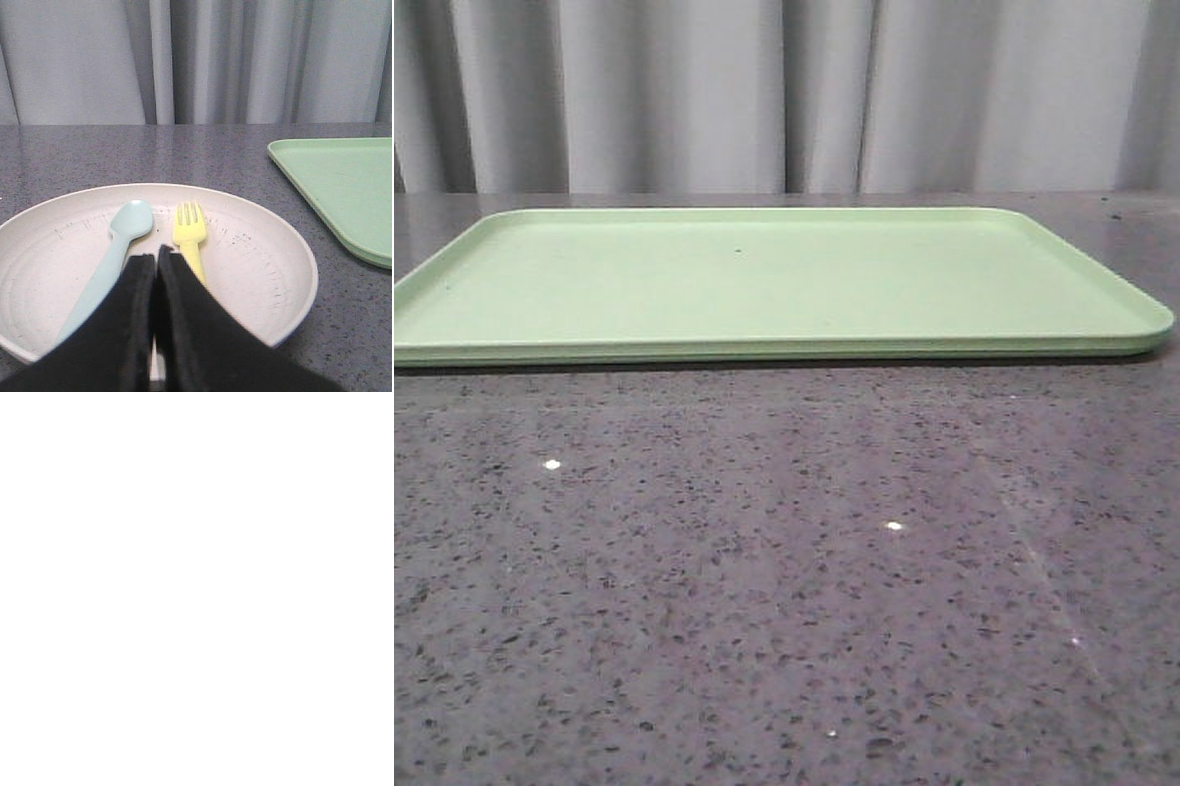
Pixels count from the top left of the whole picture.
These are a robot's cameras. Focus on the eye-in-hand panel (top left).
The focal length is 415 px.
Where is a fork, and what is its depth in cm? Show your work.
Pixel: (188, 238)
Opposite edges: (172, 241), (201, 242)
Span in the image = √((201 − 172)² + (242 − 241)²) = 29 px
True span ≈ 2.2 cm
Depth = focal length × true span / span in the image = 415 × 2.2 / 29 = 31.5 cm
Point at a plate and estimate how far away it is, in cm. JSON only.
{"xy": [19, 281], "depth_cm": 26.0}
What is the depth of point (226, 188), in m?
0.406
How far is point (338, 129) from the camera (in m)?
0.601
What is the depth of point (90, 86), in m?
0.622
